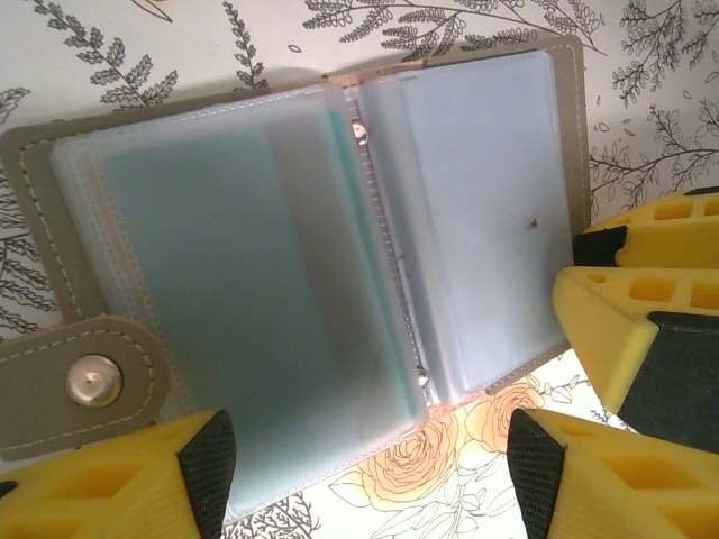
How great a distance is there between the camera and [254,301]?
102mm

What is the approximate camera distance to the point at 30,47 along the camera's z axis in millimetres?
90

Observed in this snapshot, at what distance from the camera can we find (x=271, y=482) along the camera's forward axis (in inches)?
4.24

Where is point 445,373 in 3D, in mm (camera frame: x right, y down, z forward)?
(24, 30, 128)

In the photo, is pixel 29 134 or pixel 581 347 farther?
pixel 581 347

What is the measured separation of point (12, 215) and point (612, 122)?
0.185 meters

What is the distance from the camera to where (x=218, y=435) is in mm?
86

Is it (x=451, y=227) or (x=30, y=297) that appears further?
(x=451, y=227)

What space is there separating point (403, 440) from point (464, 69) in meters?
0.111

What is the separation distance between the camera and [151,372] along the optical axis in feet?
0.286

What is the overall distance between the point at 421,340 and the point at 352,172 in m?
0.052

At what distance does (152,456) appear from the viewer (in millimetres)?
70

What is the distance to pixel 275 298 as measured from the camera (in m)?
0.103

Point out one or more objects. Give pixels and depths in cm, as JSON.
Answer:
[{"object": "metal snap button", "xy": [80, 382], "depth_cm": 8.4}, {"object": "teal credit card", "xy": [224, 282], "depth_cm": 9.9}]

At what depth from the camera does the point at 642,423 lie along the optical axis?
116mm

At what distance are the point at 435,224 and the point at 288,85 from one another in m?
0.053

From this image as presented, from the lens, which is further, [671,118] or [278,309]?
[671,118]

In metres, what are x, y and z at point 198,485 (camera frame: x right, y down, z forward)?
(-0.029, 0.038, 0.076)
